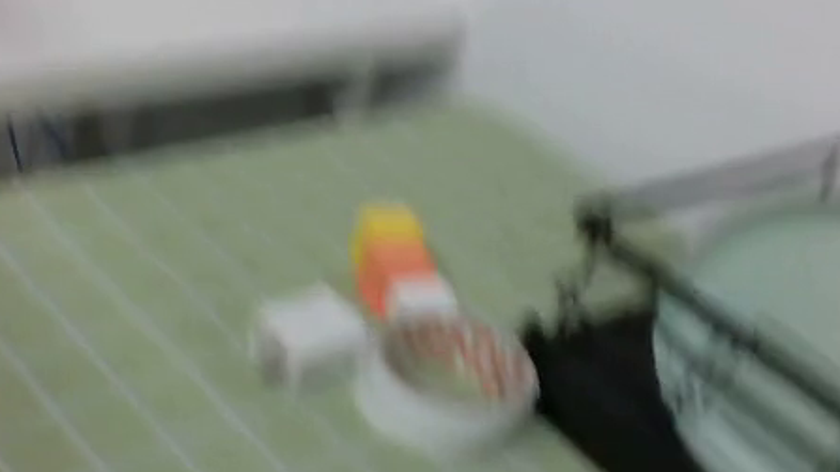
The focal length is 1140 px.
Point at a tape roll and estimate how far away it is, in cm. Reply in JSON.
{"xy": [448, 384], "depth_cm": 65.1}
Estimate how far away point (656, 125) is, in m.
0.887
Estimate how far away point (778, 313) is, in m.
0.616
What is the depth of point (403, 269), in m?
0.685
